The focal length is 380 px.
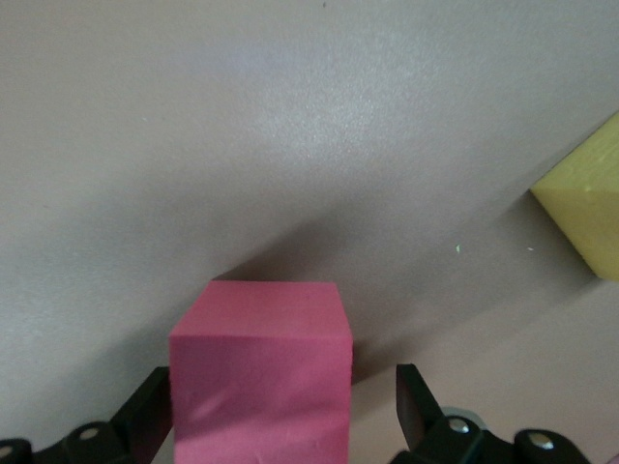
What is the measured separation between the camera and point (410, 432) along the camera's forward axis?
0.127m

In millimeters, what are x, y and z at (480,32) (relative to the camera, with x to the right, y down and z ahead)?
(74, -89, 164)

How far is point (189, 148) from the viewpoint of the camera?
0.166 meters

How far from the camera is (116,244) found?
0.172m

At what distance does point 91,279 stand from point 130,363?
45 millimetres

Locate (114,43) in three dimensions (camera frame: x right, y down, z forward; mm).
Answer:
(-84, -81, 157)

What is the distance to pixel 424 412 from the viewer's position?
0.376 feet

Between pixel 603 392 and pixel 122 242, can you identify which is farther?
pixel 603 392

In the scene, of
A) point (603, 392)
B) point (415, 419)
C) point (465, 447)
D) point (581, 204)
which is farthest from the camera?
point (603, 392)

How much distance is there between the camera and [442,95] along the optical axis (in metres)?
0.167

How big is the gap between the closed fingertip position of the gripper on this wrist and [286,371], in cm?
4.7

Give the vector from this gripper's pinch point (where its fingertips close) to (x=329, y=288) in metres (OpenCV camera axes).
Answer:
(0.019, -0.035, 0.008)

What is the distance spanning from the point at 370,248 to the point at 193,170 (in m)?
0.089

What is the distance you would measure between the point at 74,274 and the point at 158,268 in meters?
0.039

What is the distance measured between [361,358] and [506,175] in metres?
0.113

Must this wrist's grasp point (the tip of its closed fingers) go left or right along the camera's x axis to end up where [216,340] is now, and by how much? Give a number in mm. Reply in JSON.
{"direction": "left", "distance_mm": 19}

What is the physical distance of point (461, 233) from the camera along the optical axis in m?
0.179

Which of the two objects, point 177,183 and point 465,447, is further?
point 177,183

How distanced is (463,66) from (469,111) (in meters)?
0.020

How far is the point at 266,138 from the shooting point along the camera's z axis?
6.58 inches

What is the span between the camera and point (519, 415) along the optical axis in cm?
19.7

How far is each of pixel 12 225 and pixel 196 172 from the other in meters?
0.088

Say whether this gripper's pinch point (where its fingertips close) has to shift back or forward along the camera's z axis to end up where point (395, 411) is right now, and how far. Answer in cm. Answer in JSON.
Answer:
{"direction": "forward", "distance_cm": 3.0}

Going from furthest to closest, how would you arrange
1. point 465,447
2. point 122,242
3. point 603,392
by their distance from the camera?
1. point 603,392
2. point 122,242
3. point 465,447

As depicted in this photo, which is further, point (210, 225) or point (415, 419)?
point (210, 225)

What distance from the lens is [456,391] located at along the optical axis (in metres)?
0.193

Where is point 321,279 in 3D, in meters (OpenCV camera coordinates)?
(0.005, 0.022, 0.180)
